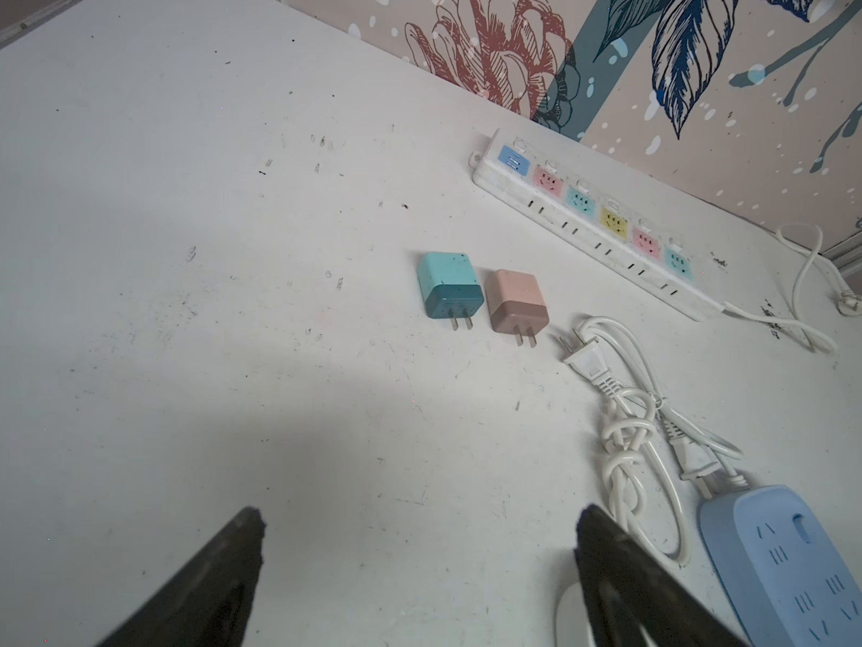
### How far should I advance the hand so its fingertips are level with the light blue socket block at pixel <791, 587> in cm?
7.4 centimeters

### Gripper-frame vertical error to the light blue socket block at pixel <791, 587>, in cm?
16.9 centimeters down

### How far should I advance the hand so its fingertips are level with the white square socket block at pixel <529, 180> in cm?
33.6 centimeters

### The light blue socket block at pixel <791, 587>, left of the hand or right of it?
right

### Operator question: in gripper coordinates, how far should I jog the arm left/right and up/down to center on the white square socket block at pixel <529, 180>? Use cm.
12.2 centimeters right and 3.5 centimeters up

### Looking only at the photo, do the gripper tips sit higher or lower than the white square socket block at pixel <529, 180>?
lower

